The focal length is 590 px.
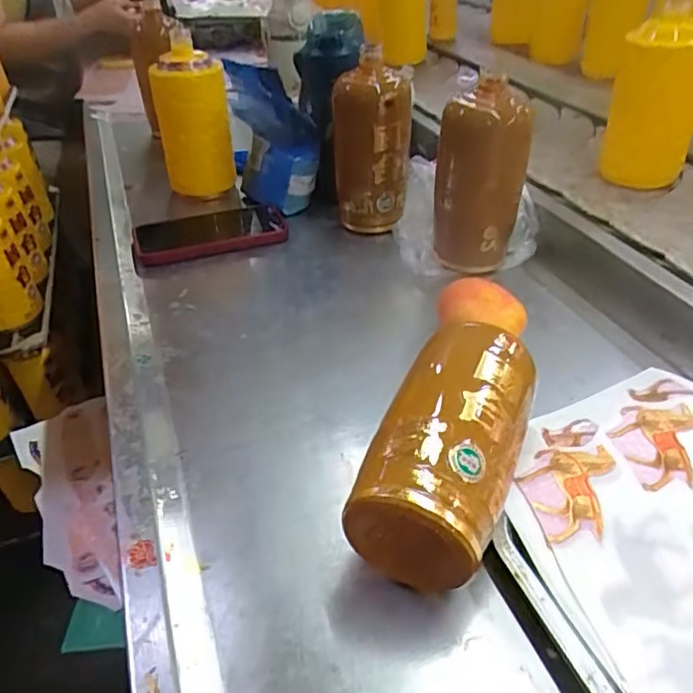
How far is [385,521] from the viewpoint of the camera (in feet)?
0.995

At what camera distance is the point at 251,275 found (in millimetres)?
616

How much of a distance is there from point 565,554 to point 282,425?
0.688ft

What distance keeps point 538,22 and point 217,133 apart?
2.905 ft

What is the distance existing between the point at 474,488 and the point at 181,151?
24.77 inches

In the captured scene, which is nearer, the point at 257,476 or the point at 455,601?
the point at 455,601

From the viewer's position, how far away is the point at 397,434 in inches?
12.96

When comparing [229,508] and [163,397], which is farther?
[163,397]

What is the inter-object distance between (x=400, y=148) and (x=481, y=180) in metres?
0.115

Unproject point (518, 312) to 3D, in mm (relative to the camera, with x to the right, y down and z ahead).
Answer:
(144, -28, 492)

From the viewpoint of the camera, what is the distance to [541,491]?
361mm

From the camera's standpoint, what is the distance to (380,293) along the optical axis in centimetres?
60.0

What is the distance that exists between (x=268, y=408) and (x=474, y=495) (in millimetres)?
196

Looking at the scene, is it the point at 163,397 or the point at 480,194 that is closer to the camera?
the point at 163,397

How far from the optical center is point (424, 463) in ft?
0.997

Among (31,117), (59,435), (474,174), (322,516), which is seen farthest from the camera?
(31,117)

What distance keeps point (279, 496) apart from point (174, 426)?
4.30 inches

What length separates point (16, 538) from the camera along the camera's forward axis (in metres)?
1.061

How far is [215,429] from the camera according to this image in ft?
1.442

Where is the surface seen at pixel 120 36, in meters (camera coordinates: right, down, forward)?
(-0.457, -0.627, 1.190)

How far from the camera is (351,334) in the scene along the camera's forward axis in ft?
1.742

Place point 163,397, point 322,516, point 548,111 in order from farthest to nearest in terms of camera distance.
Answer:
point 548,111 > point 163,397 > point 322,516

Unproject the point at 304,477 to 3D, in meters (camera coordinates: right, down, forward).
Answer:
(-0.028, 0.089, 0.401)
